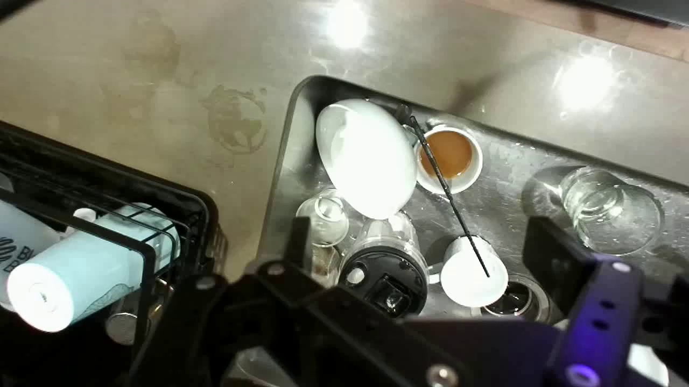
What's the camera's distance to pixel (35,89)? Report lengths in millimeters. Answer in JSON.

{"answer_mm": 497}

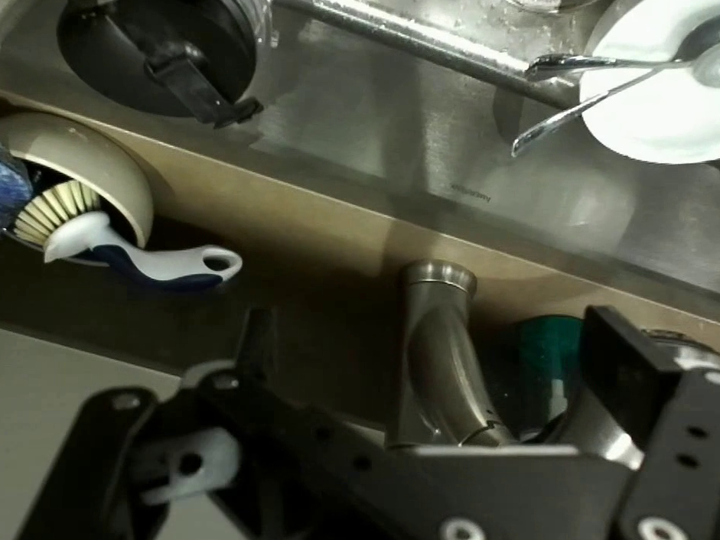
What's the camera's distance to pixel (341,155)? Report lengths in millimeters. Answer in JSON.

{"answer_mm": 407}

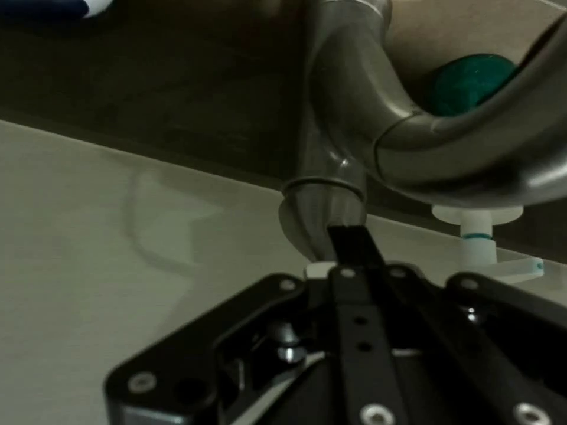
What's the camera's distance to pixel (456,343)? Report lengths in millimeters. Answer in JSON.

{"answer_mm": 91}

